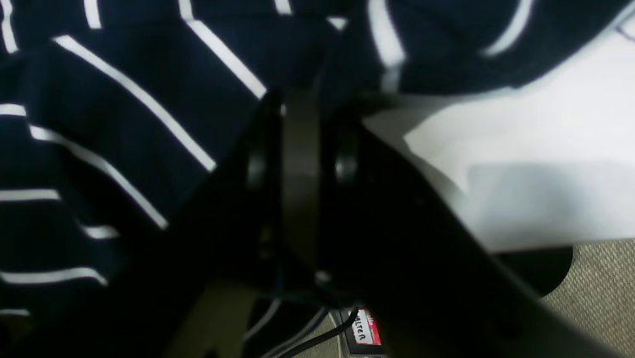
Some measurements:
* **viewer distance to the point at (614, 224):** 11 centimeters
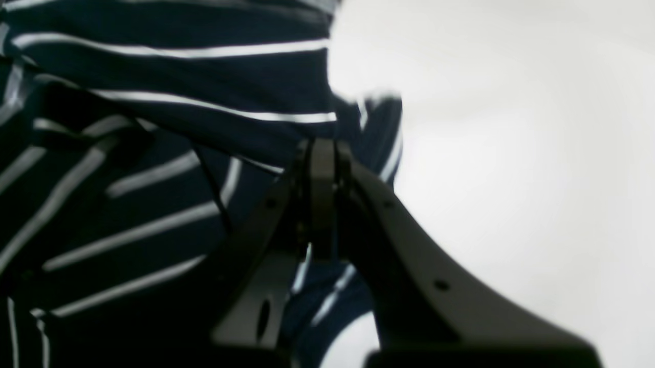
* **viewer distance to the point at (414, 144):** 16 centimeters
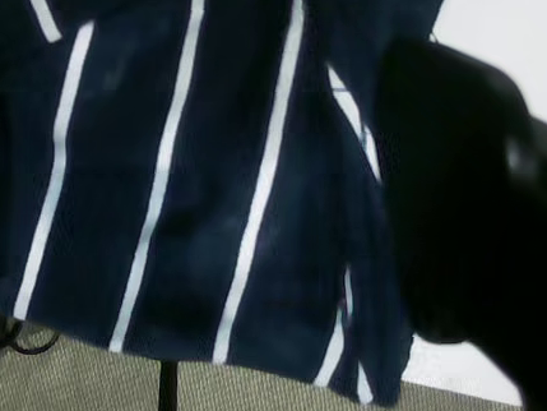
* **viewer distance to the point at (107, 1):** 16 centimeters
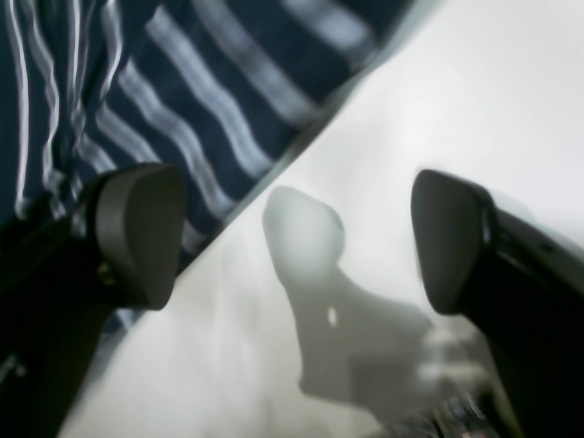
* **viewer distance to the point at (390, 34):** 12 centimeters
